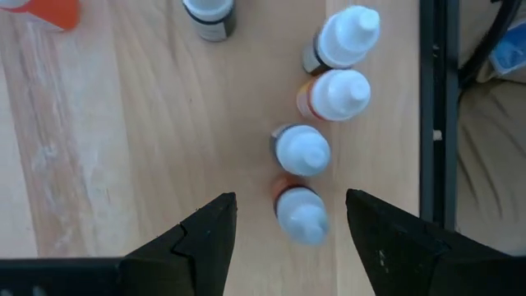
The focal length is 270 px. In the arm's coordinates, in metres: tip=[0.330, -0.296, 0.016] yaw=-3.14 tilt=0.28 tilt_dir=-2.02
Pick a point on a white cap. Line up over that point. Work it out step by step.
White cap: pixel (302, 145)
Where the gripper would land: (289, 197)
Gap right in the picture: about -0.001 m
Gap up in the picture: about 0.024 m
Picture right, in the arm's axes = (cos(yaw), sin(yaw)) = (cos(-3.14), sin(-3.14)) = (-1.000, -0.002)
Picture up, in the arm's axes = (-sin(yaw), cos(yaw)) = (0.002, -1.000)
Move = gap right * picture right + gap up * picture up = -0.001 * (-1.000, -0.002) + 0.024 * (0.002, -1.000) = (0.001, -0.024) m
Target = tip + move = (0.330, -0.296) + (0.001, -0.024) = (0.331, -0.320) m
Length of the move = sqrt(0.001^2 + (-0.024)^2) = 0.024 m
Lined up already (within 0.02 m)? 0.024 >= 0.02, so no
